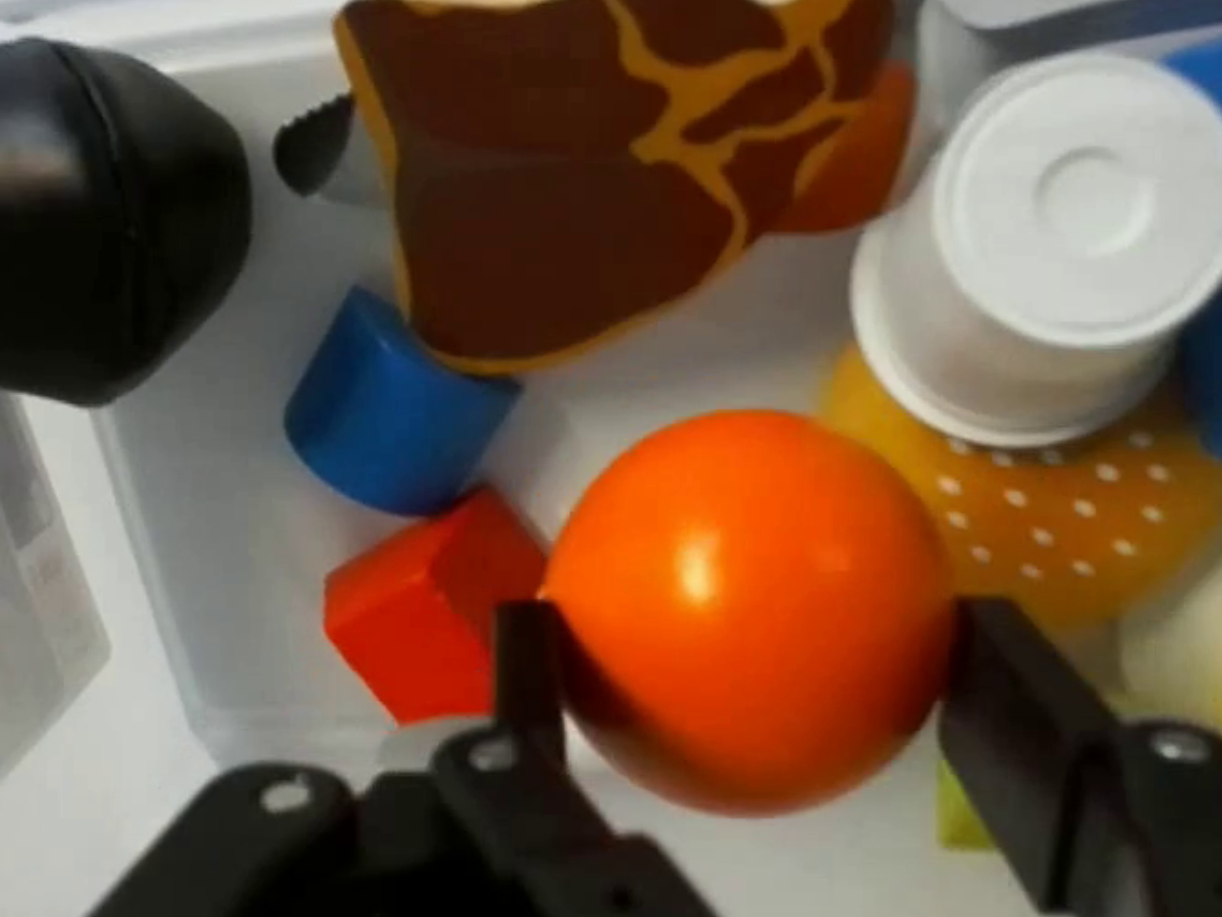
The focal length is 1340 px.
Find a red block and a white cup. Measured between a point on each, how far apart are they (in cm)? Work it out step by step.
Red block: at (421, 612), depth ≈ 23.4 cm
White cup: at (1087, 201), depth ≈ 16.4 cm
Difference across the image ≈ 10.3 cm
Depth difference = 23.4 − 16.4 = 7.0 cm
Distance = √(difference across the image² + depth difference²) = √(10.3² + 7.0²) = 12.5 cm
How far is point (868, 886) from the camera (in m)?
0.292
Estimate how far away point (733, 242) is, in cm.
19.8
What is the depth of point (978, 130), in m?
0.166
